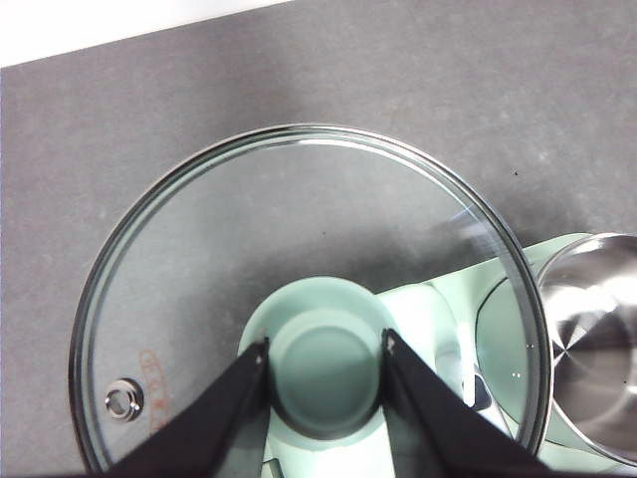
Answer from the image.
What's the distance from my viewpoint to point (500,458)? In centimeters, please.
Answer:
Approximately 6.8 cm.
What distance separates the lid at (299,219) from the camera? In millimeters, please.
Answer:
462 mm or so.
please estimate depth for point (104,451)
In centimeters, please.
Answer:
Roughly 14.4 cm.
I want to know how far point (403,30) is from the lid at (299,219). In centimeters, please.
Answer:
Roughly 27.9 cm in a straight line.
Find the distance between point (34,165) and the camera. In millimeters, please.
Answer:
471 mm or so.
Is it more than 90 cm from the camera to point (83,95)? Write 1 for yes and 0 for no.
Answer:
0
